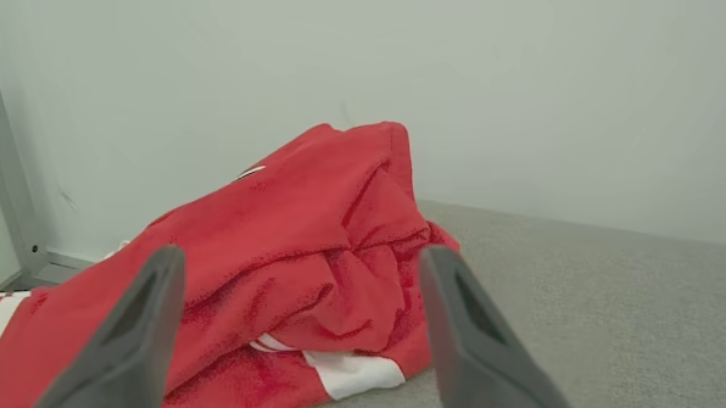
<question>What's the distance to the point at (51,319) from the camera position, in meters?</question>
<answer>about 0.29 m</answer>
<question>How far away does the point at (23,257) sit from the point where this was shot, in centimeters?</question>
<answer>about 87 cm</answer>
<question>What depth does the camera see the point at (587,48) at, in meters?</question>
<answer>about 0.59 m</answer>
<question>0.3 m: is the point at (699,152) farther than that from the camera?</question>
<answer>yes</answer>
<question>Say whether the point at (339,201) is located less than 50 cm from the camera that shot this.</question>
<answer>yes</answer>
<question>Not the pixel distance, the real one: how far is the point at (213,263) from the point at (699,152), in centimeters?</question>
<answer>about 50 cm</answer>
